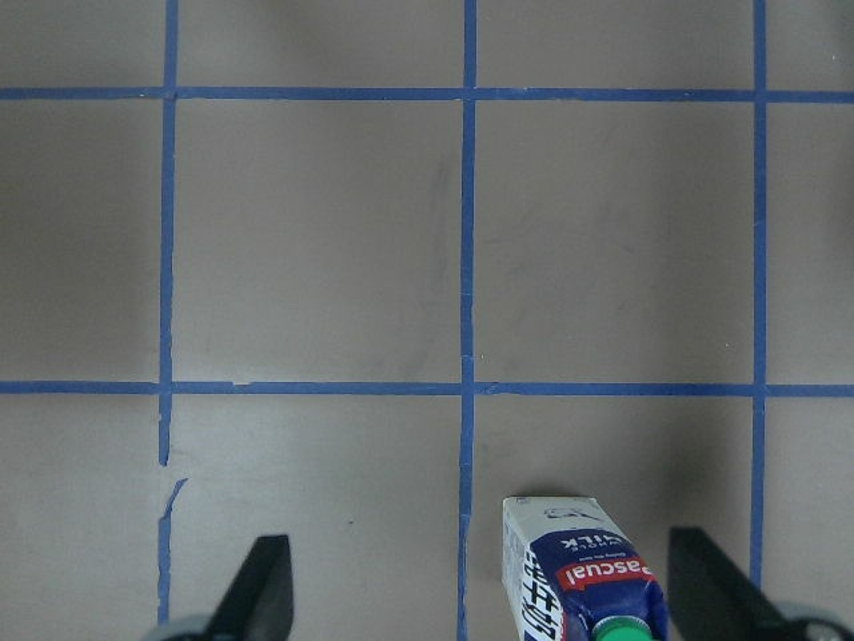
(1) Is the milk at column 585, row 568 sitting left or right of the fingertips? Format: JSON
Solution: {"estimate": "right"}
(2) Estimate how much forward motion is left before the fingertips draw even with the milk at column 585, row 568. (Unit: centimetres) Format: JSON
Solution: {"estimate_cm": 17.6}
